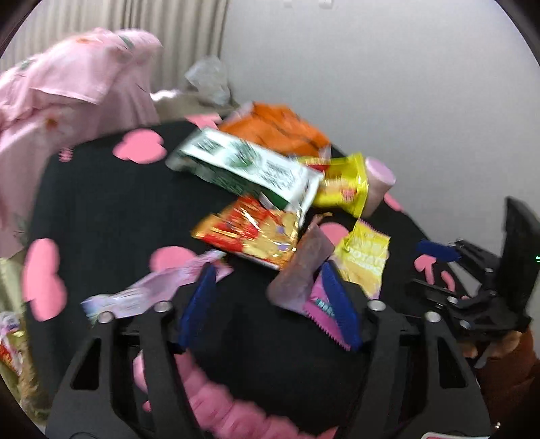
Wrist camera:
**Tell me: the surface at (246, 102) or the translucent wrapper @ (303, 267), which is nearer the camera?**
The translucent wrapper @ (303, 267), I think.

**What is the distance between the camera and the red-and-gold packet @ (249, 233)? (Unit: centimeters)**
It's roughly 17.1 cm from the lens.

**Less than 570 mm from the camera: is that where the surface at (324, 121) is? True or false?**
false

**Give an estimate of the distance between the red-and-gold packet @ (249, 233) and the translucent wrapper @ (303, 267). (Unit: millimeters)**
Roughly 54 mm in a straight line.

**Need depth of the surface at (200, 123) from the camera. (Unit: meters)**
About 0.320 m from the camera.

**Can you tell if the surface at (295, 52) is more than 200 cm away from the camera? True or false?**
false

